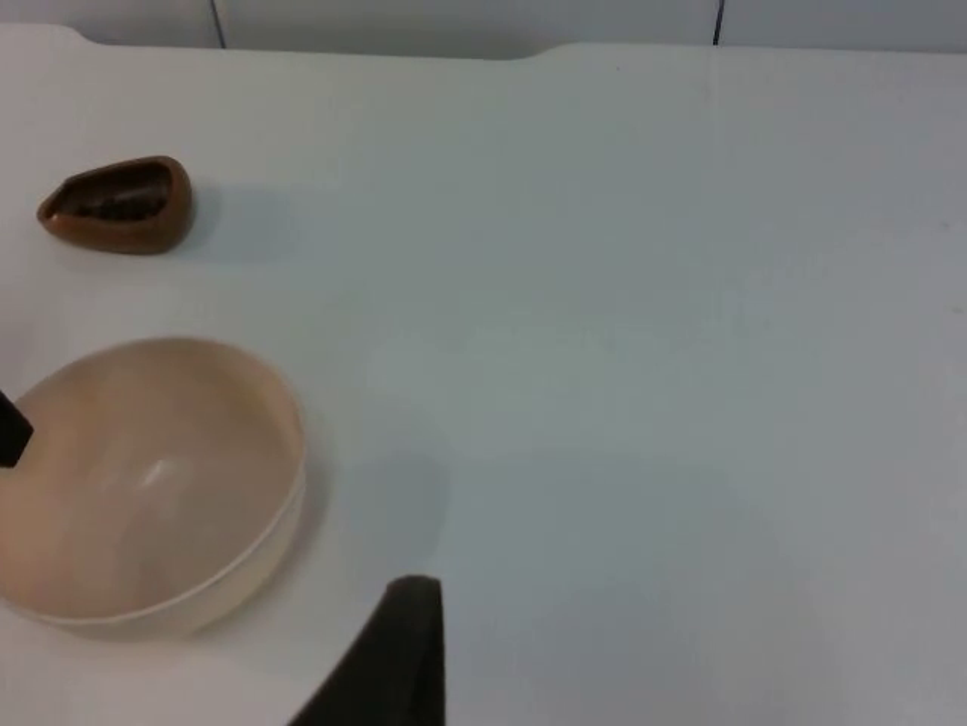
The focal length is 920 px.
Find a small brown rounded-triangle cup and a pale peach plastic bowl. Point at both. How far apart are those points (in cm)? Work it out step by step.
Small brown rounded-triangle cup: at (129, 207), depth ≈ 59.5 cm
Pale peach plastic bowl: at (153, 492), depth ≈ 45.9 cm
Offset across the image ≈ 17.9 cm
Depth offset = 59.5 - 45.9 = 13.6 cm
Distance = √(offset across the image² + depth offset²) = √(17.9² + 13.6²) = 22.5 cm
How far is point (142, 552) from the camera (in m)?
0.440
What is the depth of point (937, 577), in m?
0.422
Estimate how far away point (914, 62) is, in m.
0.697
